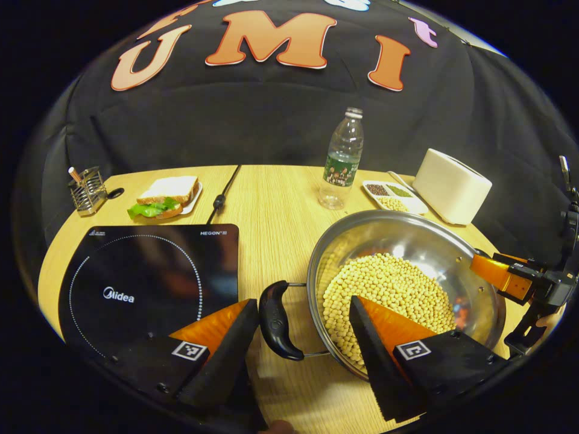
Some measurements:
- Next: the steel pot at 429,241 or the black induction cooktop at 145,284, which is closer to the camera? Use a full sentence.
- In the comparison between the steel pot at 429,241 and the black induction cooktop at 145,284, the closer to the camera is the black induction cooktop.
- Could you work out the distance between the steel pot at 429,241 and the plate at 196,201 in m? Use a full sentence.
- From the steel pot at 429,241 to the plate at 196,201 it is 0.442 metres.
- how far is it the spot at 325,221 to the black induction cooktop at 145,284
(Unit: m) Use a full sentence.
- The black induction cooktop at 145,284 lies at a distance from the spot at 325,221 of about 0.318 metres.
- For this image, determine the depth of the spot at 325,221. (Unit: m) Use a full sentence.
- Measured from the camera, the spot at 325,221 is 0.365 metres away.
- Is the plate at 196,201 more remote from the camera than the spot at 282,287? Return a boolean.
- true
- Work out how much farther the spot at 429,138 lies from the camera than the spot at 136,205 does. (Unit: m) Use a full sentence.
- Taking the spot at 136,205 as the reference, the spot at 429,138 is farther away by 0.305 metres.
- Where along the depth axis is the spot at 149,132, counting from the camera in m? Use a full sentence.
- The image puts the spot at 149,132 at a depth of 0.466 metres.
